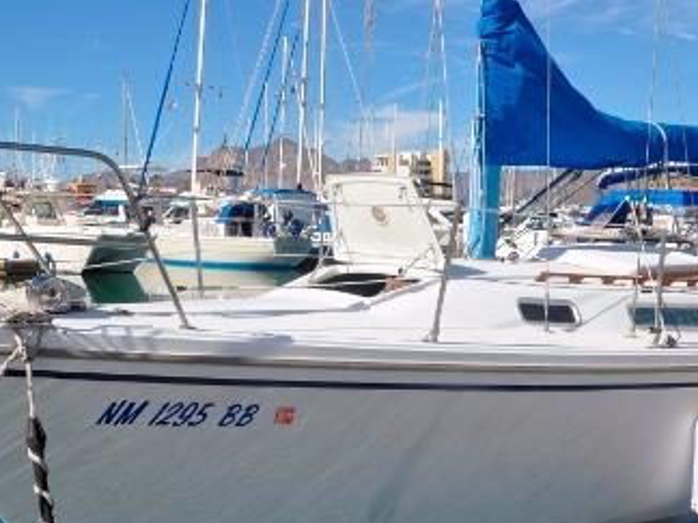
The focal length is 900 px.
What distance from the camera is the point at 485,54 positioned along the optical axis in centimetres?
685

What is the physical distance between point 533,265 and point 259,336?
2961mm

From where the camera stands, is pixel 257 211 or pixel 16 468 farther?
pixel 257 211

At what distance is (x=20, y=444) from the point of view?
15.1 feet

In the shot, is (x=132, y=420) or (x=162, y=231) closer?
(x=132, y=420)

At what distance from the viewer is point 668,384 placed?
228 inches

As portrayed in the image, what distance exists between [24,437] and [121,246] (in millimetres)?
1070

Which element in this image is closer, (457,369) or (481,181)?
(457,369)

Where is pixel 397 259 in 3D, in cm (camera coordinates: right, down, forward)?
(37, -2, 679)

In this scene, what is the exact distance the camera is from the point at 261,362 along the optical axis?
15.3ft

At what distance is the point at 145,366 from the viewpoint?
14.8 feet

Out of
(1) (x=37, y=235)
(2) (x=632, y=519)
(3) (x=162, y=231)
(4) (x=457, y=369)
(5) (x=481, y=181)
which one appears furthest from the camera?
(3) (x=162, y=231)

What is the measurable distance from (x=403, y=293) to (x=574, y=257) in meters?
2.09

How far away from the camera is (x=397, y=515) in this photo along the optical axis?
5.34 meters

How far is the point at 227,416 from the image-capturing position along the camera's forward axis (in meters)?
4.73

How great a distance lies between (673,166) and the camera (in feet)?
26.0

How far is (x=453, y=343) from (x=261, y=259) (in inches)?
852

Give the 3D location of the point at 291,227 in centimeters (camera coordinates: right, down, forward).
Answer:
(-203, -123, 3222)

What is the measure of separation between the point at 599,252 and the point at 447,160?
2401 millimetres

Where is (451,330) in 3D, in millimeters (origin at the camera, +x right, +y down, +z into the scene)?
(633, 425, 5581)

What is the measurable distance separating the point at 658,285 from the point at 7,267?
75.6ft

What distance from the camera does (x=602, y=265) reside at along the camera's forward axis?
688 centimetres

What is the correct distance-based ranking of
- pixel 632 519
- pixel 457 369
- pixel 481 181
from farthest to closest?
1. pixel 481 181
2. pixel 632 519
3. pixel 457 369
